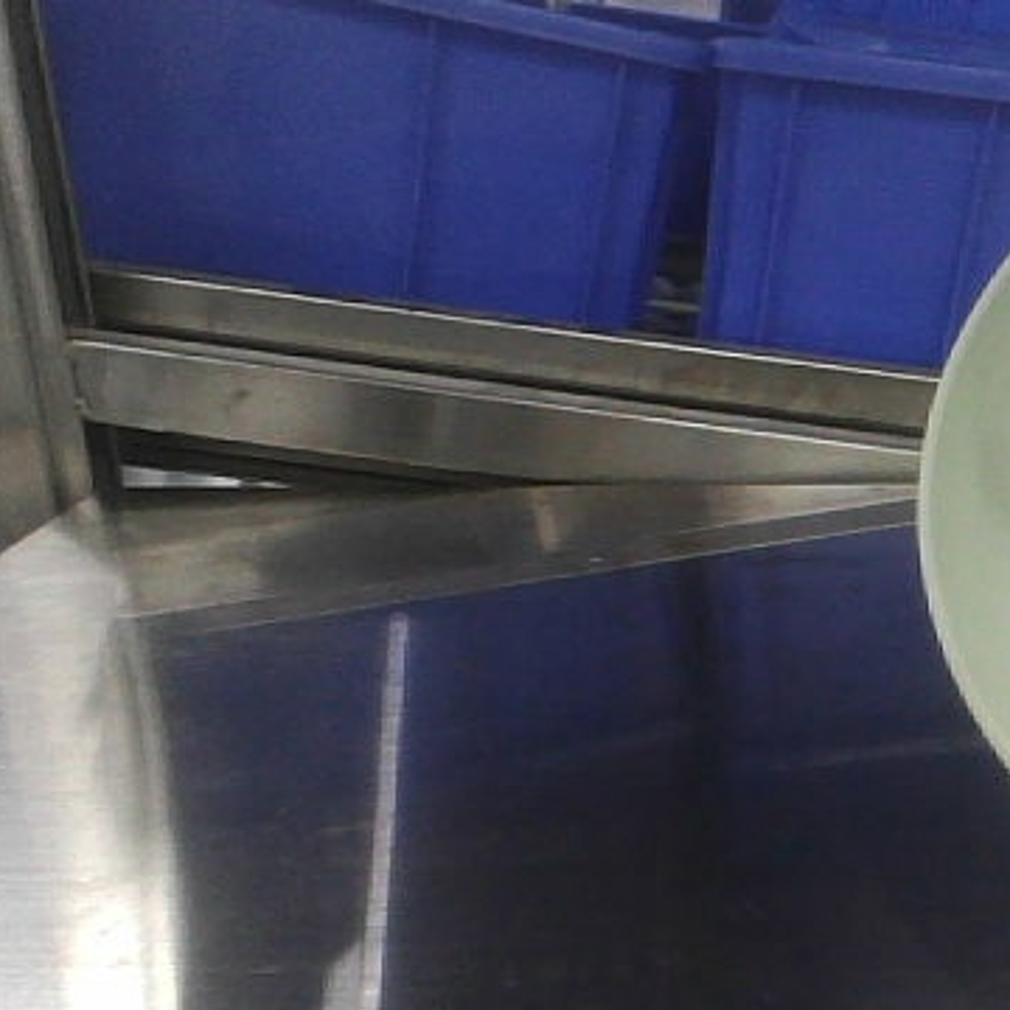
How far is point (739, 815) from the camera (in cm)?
39.5
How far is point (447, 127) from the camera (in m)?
0.751
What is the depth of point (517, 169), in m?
0.765
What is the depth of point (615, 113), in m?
0.750
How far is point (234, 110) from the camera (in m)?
0.735
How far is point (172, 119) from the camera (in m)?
0.735
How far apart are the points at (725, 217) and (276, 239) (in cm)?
25.0
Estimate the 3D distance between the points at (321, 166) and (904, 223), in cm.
31.7
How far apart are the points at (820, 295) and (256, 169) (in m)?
0.314
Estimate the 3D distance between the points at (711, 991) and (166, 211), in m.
0.617
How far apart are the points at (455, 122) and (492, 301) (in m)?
0.097
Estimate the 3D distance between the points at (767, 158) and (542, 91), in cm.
13.8
